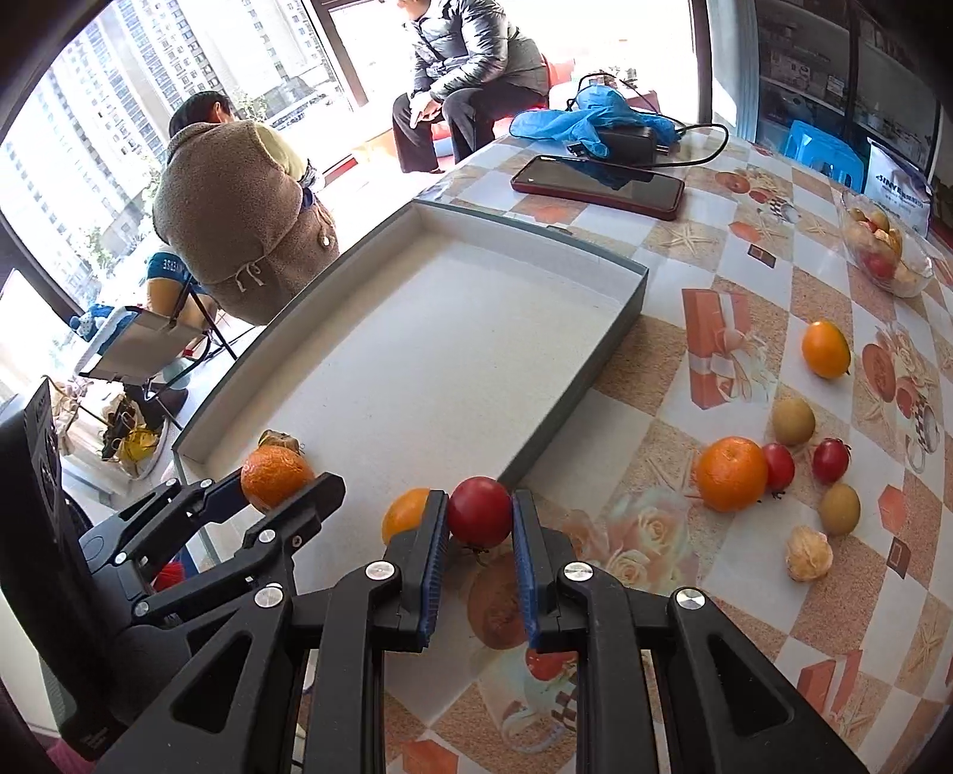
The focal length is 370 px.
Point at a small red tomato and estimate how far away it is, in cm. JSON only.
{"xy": [479, 520], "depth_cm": 10.7}
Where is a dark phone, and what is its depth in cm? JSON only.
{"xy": [598, 186], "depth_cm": 27.9}
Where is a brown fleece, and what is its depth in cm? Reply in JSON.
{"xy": [237, 219], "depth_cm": 59.0}
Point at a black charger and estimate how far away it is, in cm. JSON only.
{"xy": [626, 144], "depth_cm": 28.1}
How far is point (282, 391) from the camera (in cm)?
24.4
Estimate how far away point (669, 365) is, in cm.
18.9
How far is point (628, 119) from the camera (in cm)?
27.2
